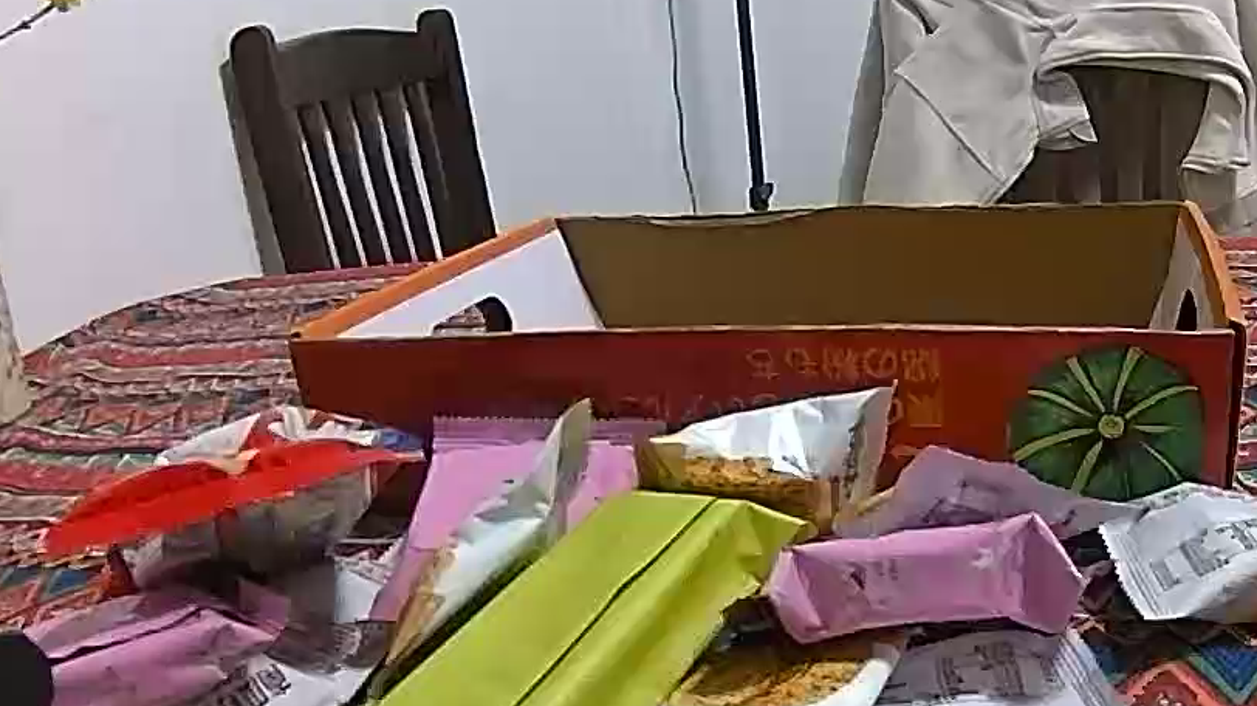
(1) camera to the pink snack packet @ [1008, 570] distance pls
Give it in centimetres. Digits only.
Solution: 25.1
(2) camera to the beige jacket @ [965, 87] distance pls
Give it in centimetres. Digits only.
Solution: 123.3
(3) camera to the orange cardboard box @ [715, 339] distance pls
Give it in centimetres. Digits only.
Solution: 34.3
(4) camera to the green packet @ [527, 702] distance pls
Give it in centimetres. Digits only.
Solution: 21.6
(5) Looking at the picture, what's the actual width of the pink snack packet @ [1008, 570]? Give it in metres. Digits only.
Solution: 0.021
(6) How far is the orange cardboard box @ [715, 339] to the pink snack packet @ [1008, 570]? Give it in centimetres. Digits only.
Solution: 13.1
